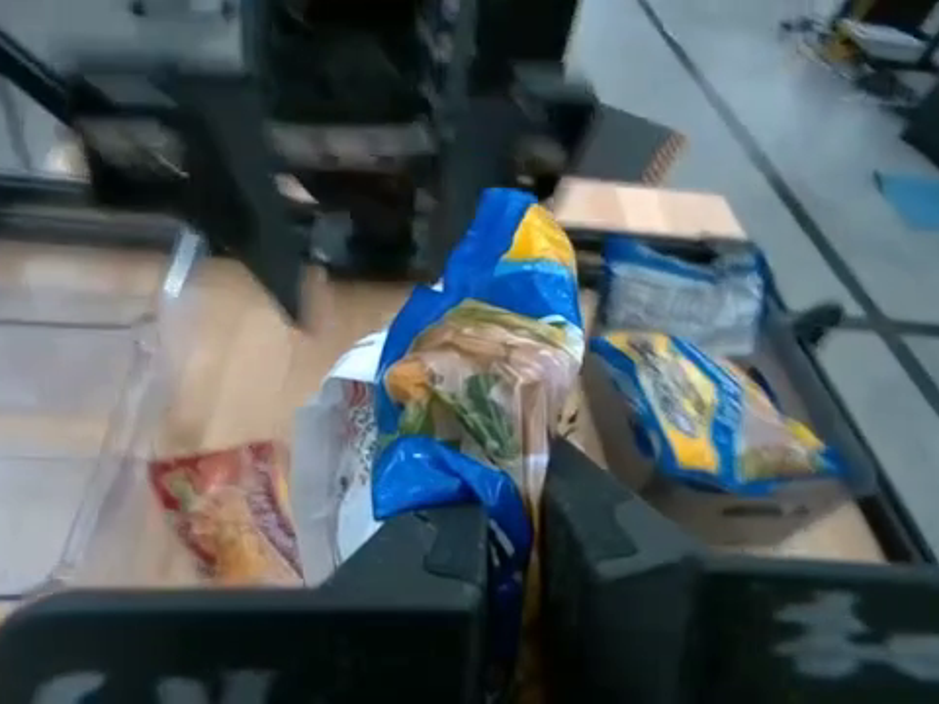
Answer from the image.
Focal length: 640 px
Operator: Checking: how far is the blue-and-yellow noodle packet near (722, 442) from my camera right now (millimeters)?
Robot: approximately 369 mm
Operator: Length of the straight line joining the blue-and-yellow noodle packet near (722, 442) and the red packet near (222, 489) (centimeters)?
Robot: approximately 29.4 cm
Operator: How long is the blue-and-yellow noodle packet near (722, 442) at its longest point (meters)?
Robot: approximately 0.143 m
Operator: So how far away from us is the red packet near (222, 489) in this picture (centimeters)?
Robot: approximately 37.1 cm
